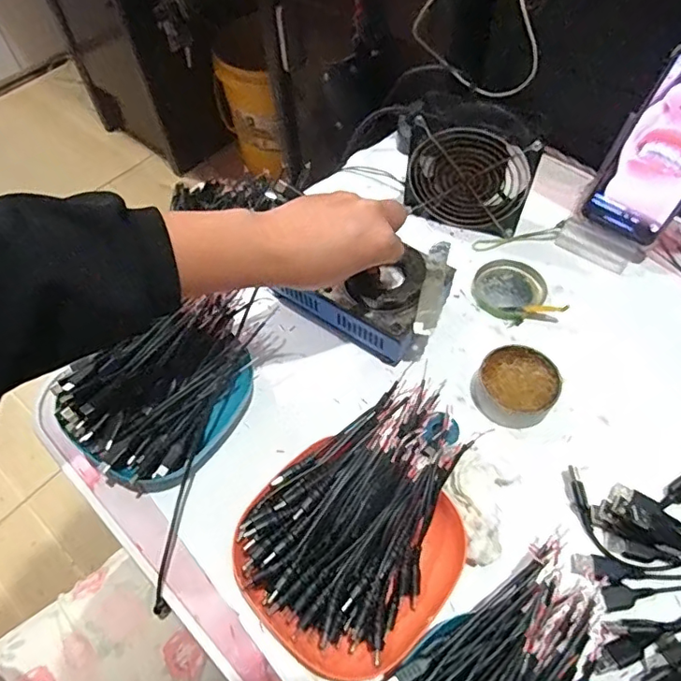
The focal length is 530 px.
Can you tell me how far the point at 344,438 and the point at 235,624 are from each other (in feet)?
0.470

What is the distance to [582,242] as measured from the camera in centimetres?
53.4

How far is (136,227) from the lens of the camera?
32.0 centimetres

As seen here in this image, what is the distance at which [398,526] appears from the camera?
36.2cm

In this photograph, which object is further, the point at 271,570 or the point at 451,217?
the point at 451,217

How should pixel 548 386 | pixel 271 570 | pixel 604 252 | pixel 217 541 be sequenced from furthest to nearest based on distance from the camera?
1. pixel 604 252
2. pixel 548 386
3. pixel 217 541
4. pixel 271 570

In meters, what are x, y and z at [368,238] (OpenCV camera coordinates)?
(0.019, -0.071, 0.366)

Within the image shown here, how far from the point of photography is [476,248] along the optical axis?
1.765 feet

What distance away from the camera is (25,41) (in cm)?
155.2

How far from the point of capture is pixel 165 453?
39.3cm

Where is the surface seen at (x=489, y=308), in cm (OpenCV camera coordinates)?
(14.0, -3.0, 49.7)

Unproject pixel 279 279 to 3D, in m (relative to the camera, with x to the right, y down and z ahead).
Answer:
(-0.041, -0.041, 0.359)

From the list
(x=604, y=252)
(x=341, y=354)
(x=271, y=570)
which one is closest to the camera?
(x=271, y=570)

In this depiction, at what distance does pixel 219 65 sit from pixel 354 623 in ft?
3.745

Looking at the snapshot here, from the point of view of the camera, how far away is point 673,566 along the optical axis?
14.49 inches

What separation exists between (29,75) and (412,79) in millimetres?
1496

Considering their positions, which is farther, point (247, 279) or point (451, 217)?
point (451, 217)

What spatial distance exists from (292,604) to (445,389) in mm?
208

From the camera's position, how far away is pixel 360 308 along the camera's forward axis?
445 mm

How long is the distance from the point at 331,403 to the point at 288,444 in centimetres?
5.0

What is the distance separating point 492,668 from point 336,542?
4.55 inches

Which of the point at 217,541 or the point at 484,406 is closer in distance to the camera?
the point at 217,541

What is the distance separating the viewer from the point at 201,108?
1.448 meters
